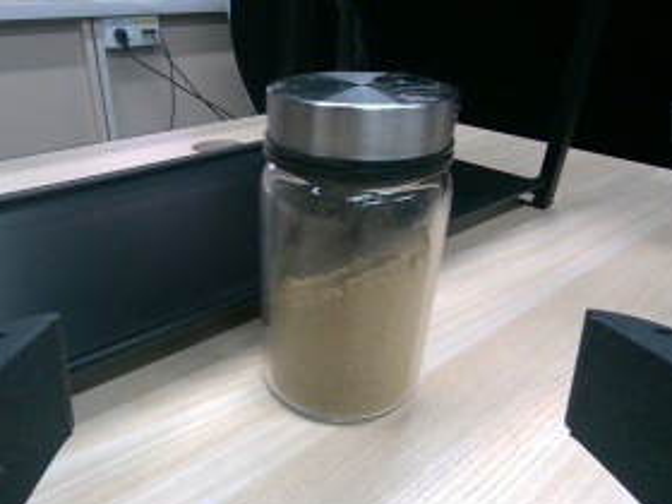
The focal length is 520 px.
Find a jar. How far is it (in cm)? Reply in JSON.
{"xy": [358, 135], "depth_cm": 16.8}
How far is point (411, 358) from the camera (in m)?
0.220
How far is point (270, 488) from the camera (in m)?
0.199
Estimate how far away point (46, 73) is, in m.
1.264
